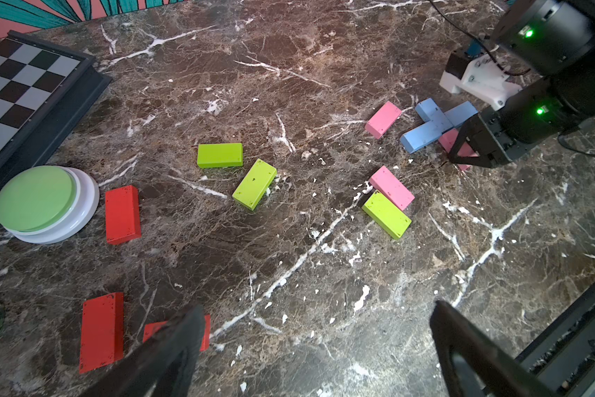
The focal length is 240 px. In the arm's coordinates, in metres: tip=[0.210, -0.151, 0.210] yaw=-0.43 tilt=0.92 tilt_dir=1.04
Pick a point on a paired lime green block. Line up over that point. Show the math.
Paired lime green block: at (218, 155)
Where the gripper would land: (295, 304)
Error right in the image ~ -0.111 m
Error up in the image ~ 0.172 m
Image right, in the arm's axes = (cos(yaw), sin(yaw)) = (cos(-0.43), sin(-0.43)) = (0.909, -0.417)
Image up, in the arm's axes = (-sin(yaw), cos(yaw)) = (0.417, 0.909)
Move = error right * image right + error up * image up = -0.111 * (0.909, -0.417) + 0.172 * (0.417, 0.909) = (-0.029, 0.203) m
Goal = tip + move = (0.210, -0.151) + (-0.029, 0.203) = (0.181, 0.052) m
Distance to move = sqrt((-0.029)**2 + 0.203**2) = 0.205 m
Lined up before moving (within 0.02 m)? 0.205 >= 0.02, so no
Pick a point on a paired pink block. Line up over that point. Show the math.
Paired pink block: at (386, 183)
Where the gripper would land: (295, 304)
Error right in the image ~ 0.123 m
Error up in the image ~ 0.143 m
Image right, in the arm's axes = (cos(yaw), sin(yaw)) = (cos(-0.43), sin(-0.43)) = (0.909, -0.417)
Image up, in the arm's axes = (-sin(yaw), cos(yaw)) = (0.417, 0.909)
Move = error right * image right + error up * image up = 0.123 * (0.909, -0.417) + 0.143 * (0.417, 0.909) = (0.171, 0.079) m
Goal = tip + move = (0.210, -0.151) + (0.171, 0.079) = (0.381, -0.072) m
Distance to move = sqrt(0.171**2 + 0.079**2) = 0.188 m
Lined up before moving (within 0.02 m)? 0.188 >= 0.02, so no
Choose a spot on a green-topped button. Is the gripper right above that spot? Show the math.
Green-topped button: at (48, 181)
Where the gripper would land: (295, 304)
Error right in the image ~ -0.283 m
Error up in the image ~ 0.119 m
Image right, in the arm's axes = (cos(yaw), sin(yaw)) = (cos(-0.43), sin(-0.43)) = (0.909, -0.417)
Image up, in the arm's axes = (-sin(yaw), cos(yaw)) = (0.417, 0.909)
Move = error right * image right + error up * image up = -0.283 * (0.909, -0.417) + 0.119 * (0.417, 0.909) = (-0.208, 0.226) m
Goal = tip + move = (0.210, -0.151) + (-0.208, 0.226) = (0.002, 0.075) m
Distance to move = sqrt((-0.208)**2 + 0.226**2) = 0.307 m
Lined up (within 0.02 m)? 0.307 >= 0.02, so no
